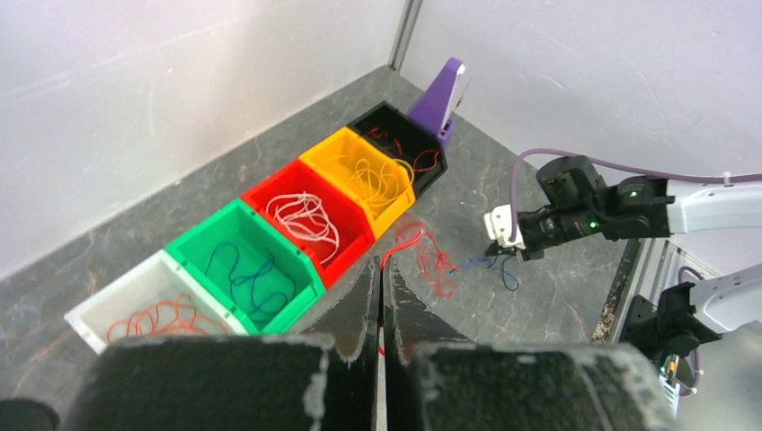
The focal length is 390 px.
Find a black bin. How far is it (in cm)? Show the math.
Position in the image: (385, 126)
Opposite edges: (370, 109), (436, 178)
Size in pixels = sqrt((436 - 370)**2 + (178 - 109)**2) = 95 px
Actual size ~ 18.4 cm
Depth = focal length * actual size / size in pixels = 390 * 18.4 / 95 = 75.5 cm
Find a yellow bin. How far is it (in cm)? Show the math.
Position in the image: (360, 171)
Opposite edges: (328, 137), (401, 214)
Size in pixels = sqrt((401 - 328)**2 + (214 - 137)**2) = 106 px
Actual size ~ 18.4 cm
Depth = focal length * actual size / size in pixels = 390 * 18.4 / 106 = 67.7 cm
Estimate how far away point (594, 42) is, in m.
0.728
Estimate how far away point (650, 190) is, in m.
0.491
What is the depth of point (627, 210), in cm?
49.9
